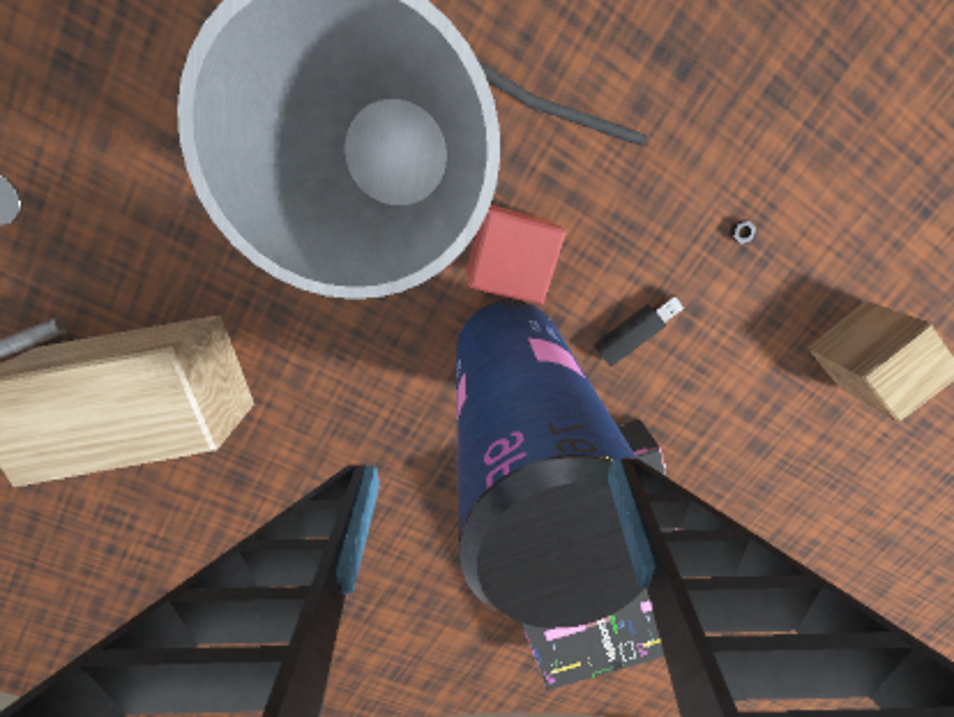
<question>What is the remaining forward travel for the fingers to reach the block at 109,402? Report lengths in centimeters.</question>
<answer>8.3</answer>
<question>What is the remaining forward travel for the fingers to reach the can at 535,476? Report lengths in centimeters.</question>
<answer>1.1</answer>
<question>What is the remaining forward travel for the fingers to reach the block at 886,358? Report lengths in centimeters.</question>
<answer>11.2</answer>
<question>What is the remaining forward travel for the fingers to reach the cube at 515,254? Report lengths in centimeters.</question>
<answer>11.4</answer>
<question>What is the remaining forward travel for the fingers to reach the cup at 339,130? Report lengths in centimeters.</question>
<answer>13.8</answer>
